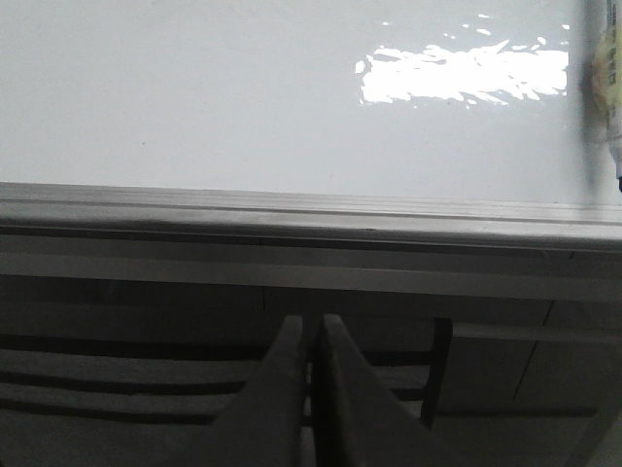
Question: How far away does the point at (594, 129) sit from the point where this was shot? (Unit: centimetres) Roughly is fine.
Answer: 25 cm

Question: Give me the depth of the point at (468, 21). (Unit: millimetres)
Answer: 260 mm

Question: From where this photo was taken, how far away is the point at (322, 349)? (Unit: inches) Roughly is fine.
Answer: 4 in

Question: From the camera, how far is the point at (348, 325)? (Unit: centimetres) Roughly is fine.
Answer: 34 cm

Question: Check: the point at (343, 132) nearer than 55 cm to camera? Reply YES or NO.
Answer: YES

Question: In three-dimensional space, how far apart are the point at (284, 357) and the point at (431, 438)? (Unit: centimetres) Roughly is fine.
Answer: 3 cm

